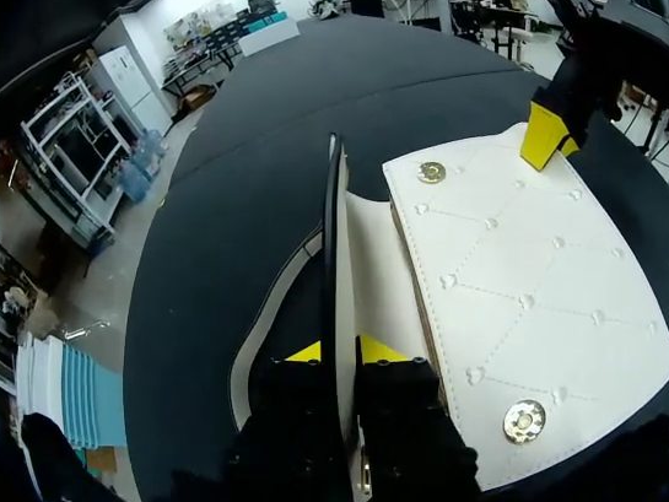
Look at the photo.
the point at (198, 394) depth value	171 millimeters.
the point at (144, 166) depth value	2518 millimeters.
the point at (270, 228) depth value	242 millimeters.
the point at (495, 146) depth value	146 millimeters.
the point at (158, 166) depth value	2776 millimeters.
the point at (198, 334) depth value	202 millimeters.
